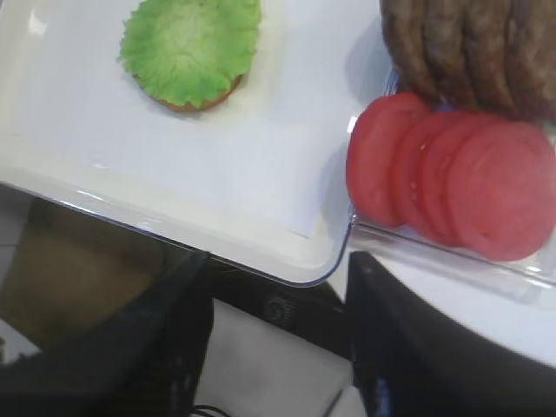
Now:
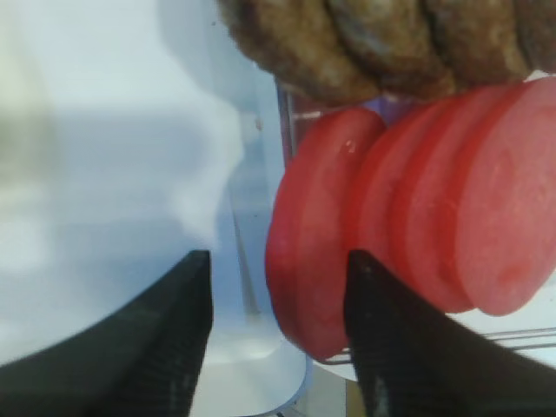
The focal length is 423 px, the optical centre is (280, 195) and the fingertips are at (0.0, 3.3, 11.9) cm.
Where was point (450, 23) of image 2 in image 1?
[473, 56]
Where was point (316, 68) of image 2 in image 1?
[410, 56]
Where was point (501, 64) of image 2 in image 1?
[495, 86]
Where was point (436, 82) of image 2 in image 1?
[464, 90]
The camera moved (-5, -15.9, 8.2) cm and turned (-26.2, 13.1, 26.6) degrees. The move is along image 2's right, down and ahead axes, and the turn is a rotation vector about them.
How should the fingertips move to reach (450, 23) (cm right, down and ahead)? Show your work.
In image 1: (473, 56)
Lens distortion: small
Without the rotation = (473, 56) rotated by (26.2, -13.1, -26.6) degrees = (258, -273)
Parallax in y = -273 - 23 = -296 px
Pixels from centre = -273 - 195 = -468 px
Depth = (focal length * move down - pixels from centre * move ahead) / parallax = (423 * (-15.9) - (-468) * 8.2) / (-296) = (-6725.7 - (-3837.6)) / (-296) = -2888.1 / (-296) = 9.8 cm
Right of the camera = (x - centre x) * depth / focal length = (450 - 280) * 9.8 / 423 = 3.9 cm
Down from the camera = (y - centre y) * depth / focal length = (23 - 195) * 9.8 / 423 = -4.0 cm
From the fingertips = (right, down, depth) - fingertips = (3.9, -4.0, 9.8) - (0.0, 3.3, 11.9) = (3.9, -7.3, -2.1) cm
If I closed now, would that point be between the fingertips? no
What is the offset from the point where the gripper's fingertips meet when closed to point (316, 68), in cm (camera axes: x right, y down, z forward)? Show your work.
In image 1: (410, 56)
Lens distortion: small
Without the rotation = (410, 56) rotated by (26.2, -13.1, -26.6) degrees = (185, -243)
Parallax in y = -243 - 68 = -311 px
Pixels from centre = -243 - 195 = -438 px
Depth = (focal length * move down - pixels from centre * move ahead) / parallax = (423 * (-15.9) - (-438) * 8.2) / (-311) = (-6725.7 - (-3591.6)) / (-311) = -3134.1 / (-311) = 10.1 cm
Right of the camera = (x - centre x) * depth / focal length = (316 - 280) * 10.1 / 423 = 0.9 cm
Down from the camera = (y - centre y) * depth / focal length = (68 - 195) * 10.1 / 423 = -3.0 cm
From the fingertips = (right, down, depth) - fingertips = (0.9, -3.0, 10.1) - (0.0, 3.3, 11.9) = (0.9, -6.3, -1.8) cm
If I closed now, would that point be between the fingertips? no
